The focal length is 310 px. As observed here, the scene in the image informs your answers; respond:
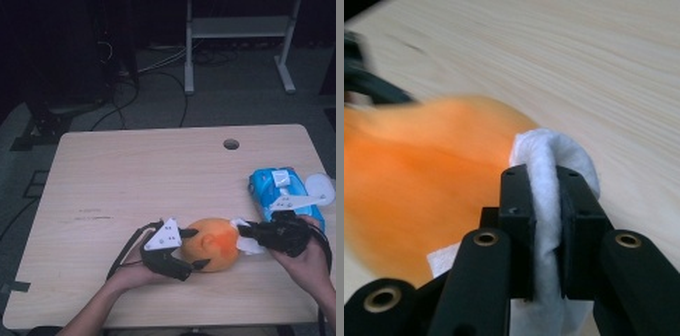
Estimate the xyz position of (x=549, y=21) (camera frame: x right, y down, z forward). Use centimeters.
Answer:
(4.4, -17.5, 36.4)

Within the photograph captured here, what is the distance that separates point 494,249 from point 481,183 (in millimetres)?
55

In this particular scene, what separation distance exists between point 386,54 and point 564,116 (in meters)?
0.275

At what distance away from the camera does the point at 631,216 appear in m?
0.200

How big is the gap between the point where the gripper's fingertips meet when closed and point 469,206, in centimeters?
2.5

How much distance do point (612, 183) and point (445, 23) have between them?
335 millimetres

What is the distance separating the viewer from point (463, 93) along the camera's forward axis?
1.038 ft

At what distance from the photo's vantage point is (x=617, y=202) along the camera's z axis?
0.208 metres

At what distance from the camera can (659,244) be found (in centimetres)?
18.6

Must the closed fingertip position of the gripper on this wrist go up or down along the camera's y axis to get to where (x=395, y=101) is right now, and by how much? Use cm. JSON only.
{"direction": "up", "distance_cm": 4.3}

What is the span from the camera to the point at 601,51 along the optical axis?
309mm

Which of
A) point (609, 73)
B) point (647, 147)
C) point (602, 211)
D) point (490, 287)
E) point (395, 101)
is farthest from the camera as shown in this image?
point (609, 73)

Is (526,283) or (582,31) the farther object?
(582,31)

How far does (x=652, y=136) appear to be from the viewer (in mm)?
234

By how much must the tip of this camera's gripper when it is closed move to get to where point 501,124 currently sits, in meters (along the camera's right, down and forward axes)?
(-0.012, -0.027, 0.026)

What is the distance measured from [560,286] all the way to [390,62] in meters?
0.386

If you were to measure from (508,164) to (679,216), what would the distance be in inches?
5.22

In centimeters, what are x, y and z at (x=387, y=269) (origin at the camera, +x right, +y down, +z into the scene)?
(-4.8, 3.9, 11.7)

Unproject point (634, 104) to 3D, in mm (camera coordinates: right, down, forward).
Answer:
(103, -54, 257)

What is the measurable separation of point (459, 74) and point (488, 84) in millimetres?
45

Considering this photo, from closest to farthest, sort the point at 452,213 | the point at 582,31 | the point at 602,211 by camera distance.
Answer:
the point at 602,211 < the point at 452,213 < the point at 582,31

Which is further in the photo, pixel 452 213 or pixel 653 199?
pixel 653 199

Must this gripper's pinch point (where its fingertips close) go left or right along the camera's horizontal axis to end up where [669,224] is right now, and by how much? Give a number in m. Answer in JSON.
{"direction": "right", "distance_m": 0.092}

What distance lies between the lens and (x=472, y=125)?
135 millimetres

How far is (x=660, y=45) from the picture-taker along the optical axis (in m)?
0.295

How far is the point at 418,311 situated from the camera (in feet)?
0.185
